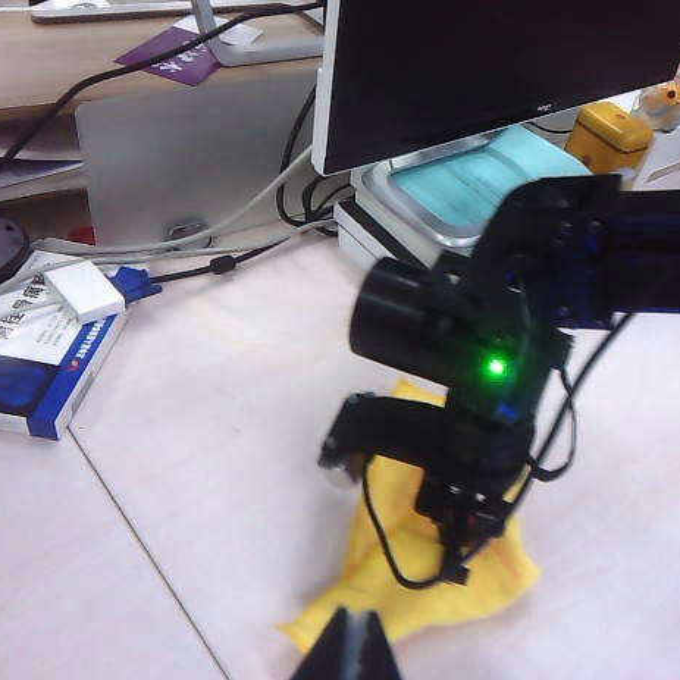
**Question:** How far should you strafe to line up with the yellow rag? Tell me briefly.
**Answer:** The TCP must translate sideways to align with the yellow rag, by 64 mm right.

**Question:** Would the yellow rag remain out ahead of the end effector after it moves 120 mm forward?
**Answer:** Yes.

